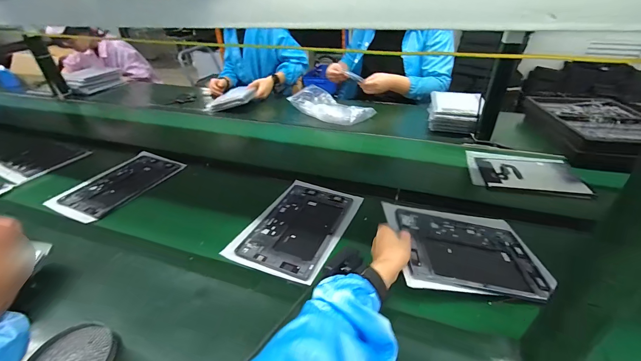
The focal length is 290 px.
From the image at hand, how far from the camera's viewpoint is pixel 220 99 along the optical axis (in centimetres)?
133.5

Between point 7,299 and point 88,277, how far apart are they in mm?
293

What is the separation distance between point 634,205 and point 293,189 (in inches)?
24.56

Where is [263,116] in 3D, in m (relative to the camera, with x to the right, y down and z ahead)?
(-0.278, -0.317, 1.427)

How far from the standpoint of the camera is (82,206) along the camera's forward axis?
0.774 metres

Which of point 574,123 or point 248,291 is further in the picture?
point 574,123

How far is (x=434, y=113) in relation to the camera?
0.995m

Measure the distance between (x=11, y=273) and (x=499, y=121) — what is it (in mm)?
1504

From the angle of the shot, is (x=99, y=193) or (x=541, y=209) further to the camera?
(x=99, y=193)

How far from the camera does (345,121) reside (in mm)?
1107

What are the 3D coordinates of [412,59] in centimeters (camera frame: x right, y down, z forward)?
(44.1, -57.8, 135.9)

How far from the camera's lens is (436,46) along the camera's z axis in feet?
4.343

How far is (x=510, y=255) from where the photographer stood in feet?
1.808

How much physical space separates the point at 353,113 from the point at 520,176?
0.591m

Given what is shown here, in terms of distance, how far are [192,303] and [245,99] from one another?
971mm

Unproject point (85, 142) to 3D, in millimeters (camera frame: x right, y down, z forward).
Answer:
(-931, -150, 1173)

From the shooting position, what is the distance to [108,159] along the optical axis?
119.4 cm

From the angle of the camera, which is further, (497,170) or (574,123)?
(574,123)

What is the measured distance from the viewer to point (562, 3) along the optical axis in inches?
8.19

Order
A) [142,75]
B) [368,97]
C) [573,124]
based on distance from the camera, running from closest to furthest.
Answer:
[573,124]
[368,97]
[142,75]

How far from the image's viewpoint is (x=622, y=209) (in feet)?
0.819

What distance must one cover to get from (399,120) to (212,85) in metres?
0.986

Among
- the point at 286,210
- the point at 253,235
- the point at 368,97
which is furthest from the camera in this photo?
the point at 368,97
